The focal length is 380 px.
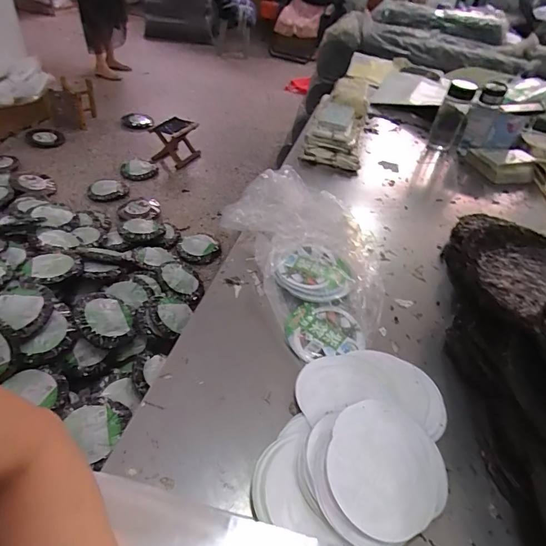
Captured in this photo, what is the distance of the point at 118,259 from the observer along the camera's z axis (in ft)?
4.735

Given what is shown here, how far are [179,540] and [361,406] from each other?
250 mm

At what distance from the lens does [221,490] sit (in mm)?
422

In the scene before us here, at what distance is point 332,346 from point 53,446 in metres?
0.384

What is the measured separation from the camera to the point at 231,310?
2.015 feet

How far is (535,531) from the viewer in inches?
16.73

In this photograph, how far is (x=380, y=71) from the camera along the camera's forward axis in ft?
5.277

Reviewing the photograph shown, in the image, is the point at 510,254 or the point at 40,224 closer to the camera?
the point at 510,254

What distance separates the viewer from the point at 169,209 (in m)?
2.036

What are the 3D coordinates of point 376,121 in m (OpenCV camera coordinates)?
(0.337, -0.495, 1.259)

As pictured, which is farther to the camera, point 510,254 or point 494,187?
point 494,187

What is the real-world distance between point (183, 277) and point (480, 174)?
1073 mm

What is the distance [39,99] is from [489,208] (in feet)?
8.381

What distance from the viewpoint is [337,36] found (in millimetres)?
1690

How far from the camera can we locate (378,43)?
168.5cm

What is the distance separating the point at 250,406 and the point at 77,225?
1471 mm

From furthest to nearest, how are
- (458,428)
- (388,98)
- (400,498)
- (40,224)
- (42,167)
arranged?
(42,167)
(40,224)
(388,98)
(458,428)
(400,498)

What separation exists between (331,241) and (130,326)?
33.38 inches

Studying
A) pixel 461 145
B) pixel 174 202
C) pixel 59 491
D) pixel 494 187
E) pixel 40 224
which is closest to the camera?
pixel 59 491

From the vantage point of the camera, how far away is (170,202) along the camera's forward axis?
2.028m

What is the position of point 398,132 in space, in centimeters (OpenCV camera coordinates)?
(41.2, -46.1, 126.0)

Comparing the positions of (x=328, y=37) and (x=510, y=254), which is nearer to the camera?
(x=510, y=254)

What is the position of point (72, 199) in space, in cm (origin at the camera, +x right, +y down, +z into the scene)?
(-99.0, -36.4, 190.0)
